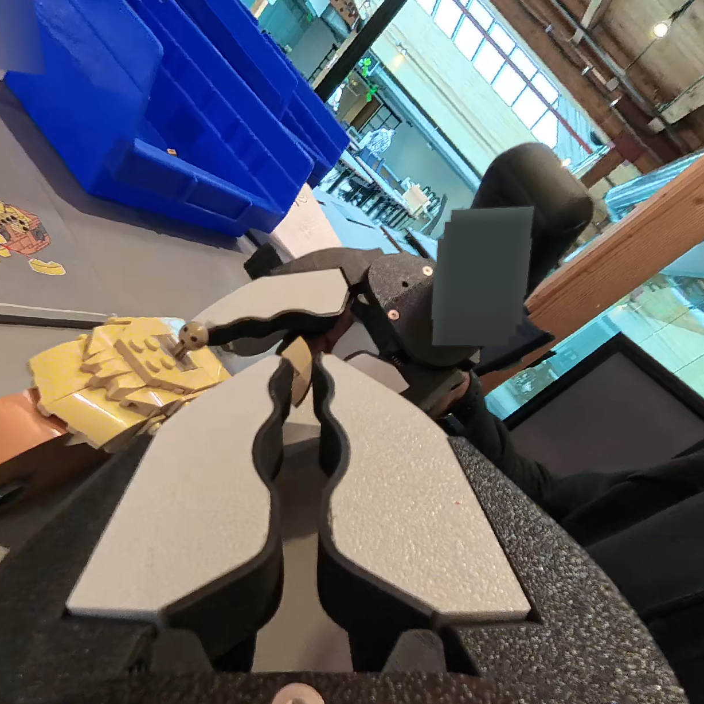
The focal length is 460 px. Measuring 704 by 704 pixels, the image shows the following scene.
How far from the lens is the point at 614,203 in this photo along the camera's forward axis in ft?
18.015

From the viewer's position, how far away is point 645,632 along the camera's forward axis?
0.203ft

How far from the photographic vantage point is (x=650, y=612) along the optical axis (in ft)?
0.793

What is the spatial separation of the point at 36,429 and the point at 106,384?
2.2cm

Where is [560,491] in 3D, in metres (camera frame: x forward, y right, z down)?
(0.391, 0.169, 0.117)

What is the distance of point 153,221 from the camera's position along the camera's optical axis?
1.165 feet

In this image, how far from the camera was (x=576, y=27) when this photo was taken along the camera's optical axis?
4.893 m

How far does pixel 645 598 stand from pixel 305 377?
0.779 feet

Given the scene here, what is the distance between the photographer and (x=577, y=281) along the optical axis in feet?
5.352

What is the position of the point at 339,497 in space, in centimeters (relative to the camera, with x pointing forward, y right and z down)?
(7.8, -0.3, 2.6)

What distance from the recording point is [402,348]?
236 mm

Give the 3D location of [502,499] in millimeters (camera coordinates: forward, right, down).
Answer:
(82, 26, 26)

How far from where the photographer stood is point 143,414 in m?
0.131

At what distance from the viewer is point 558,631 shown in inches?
2.38
